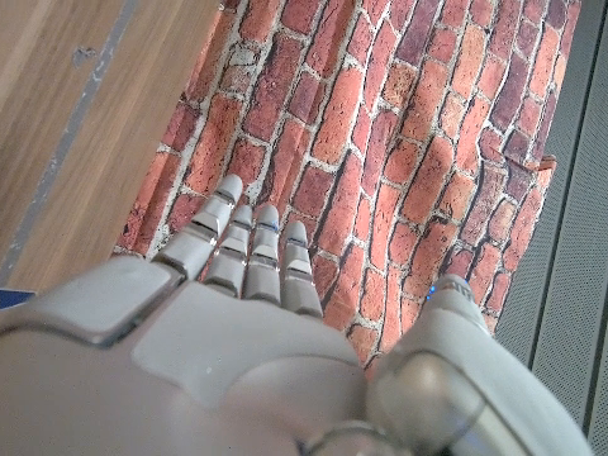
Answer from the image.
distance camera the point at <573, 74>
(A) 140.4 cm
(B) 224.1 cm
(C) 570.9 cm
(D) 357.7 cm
A
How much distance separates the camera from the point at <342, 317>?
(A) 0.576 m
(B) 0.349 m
A
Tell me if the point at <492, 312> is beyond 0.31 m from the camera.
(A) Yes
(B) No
A
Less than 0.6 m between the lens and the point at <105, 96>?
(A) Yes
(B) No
A
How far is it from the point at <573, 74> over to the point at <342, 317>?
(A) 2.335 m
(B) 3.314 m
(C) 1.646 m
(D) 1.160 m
C
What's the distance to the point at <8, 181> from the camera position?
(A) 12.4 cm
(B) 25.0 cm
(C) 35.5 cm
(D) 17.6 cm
D
